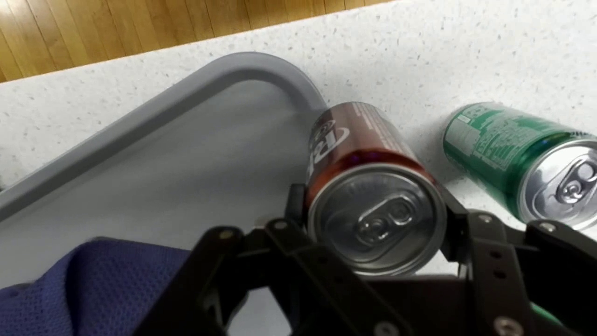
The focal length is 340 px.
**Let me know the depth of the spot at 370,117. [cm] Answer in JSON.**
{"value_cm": 18.3}

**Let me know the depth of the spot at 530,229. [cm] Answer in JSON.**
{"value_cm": 11.9}

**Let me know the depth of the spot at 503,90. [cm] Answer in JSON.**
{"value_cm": 25.8}

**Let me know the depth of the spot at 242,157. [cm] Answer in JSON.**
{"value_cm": 27.7}

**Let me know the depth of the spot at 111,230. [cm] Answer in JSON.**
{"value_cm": 30.2}

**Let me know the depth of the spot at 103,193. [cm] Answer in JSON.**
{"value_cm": 28.9}

